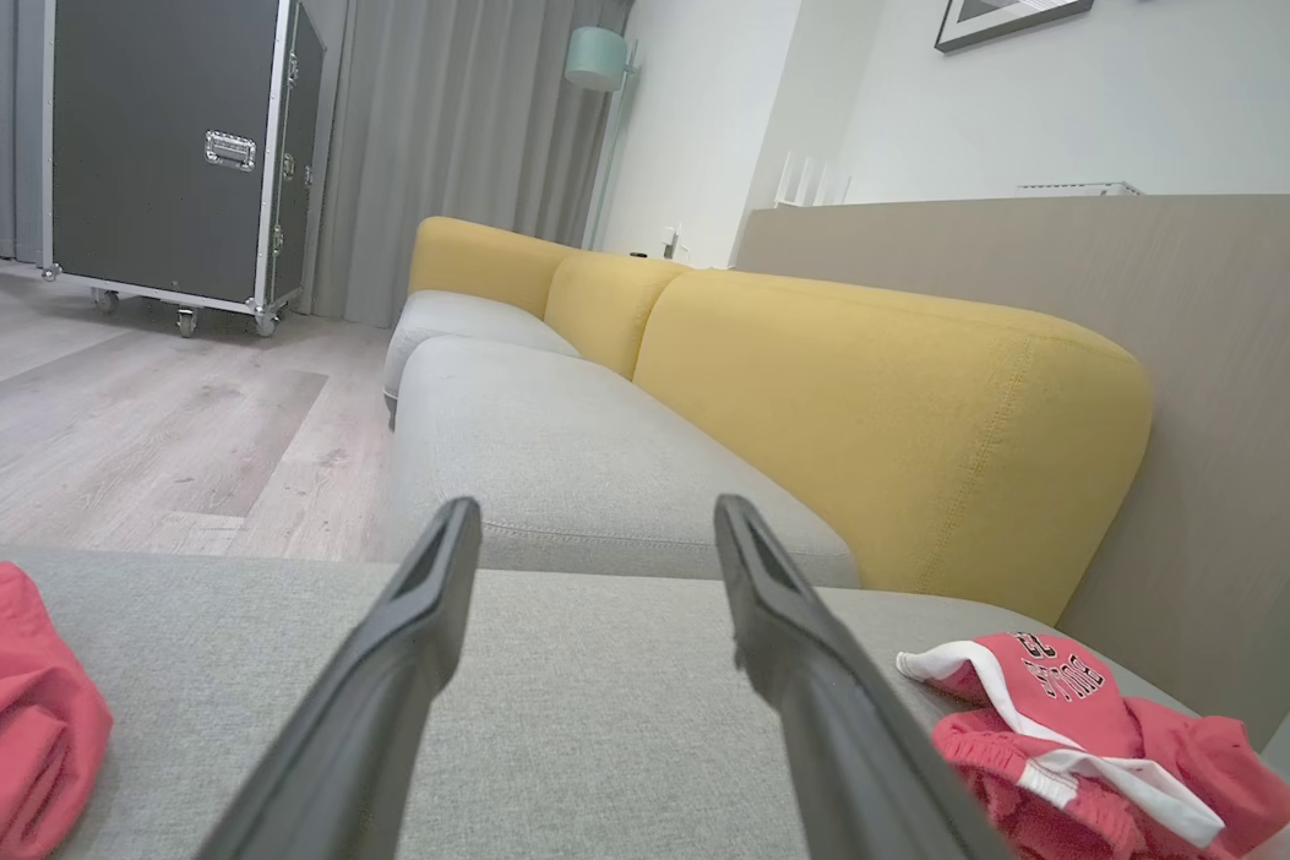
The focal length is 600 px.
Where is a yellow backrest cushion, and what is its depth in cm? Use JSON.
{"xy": [939, 414], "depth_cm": 75.1}
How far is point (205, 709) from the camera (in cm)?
24.8
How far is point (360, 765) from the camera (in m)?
0.07
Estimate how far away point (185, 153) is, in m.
1.98
